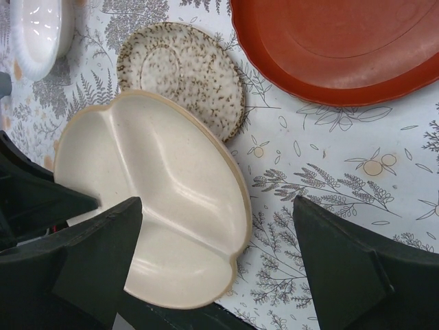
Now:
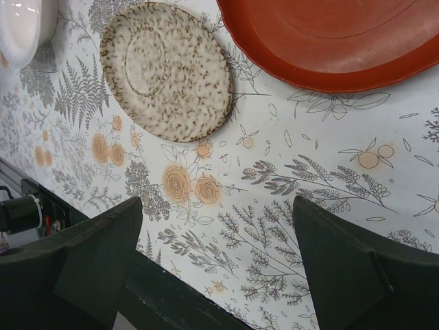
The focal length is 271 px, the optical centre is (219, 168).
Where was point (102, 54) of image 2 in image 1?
[119, 69]
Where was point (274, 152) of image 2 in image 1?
[283, 161]
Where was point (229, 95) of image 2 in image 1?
[241, 107]
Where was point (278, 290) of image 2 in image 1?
[287, 293]
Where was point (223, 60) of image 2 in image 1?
[237, 75]
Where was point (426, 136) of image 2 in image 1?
[426, 146]
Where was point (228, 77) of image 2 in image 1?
[241, 91]
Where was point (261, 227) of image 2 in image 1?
[271, 232]
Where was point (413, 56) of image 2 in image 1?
[412, 74]
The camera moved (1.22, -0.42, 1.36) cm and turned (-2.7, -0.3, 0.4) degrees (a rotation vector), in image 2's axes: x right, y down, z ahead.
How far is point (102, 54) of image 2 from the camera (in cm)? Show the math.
Match in image 1: (119, 69)
Lens distortion: small
With the camera's turn undone = (119, 69) rotated by (2.7, 0.3, -0.4) degrees = (118, 55)
Shift in x = 118 - 102 = 16 px
Pixels from centre = 118 - 219 = -101 px
Depth = (focal length × move right - pixels from centre × move ahead) / shift = (271 × 1.22 - (-101) × 1.36) / 16 = (330.62 - (-137.36)) / 16 = 467.98 / 16 = 29.2 cm
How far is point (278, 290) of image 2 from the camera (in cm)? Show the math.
Match in image 1: (287, 293)
Lens distortion: small
With the camera's turn undone = (287, 293) rotated by (2.7, 0.3, -0.4) degrees = (288, 278)
Shift in y = 278 - 290 = -12 px
Pixels from centre = 278 - 168 = 110 px
Depth = (focal length × move down - pixels from centre × move ahead) / shift = (271 × (-0.42) - 110 × 1.36) / (-12) = (-113.82 - 149.6) / (-12) = -263.42 / (-12) = 22.0 cm
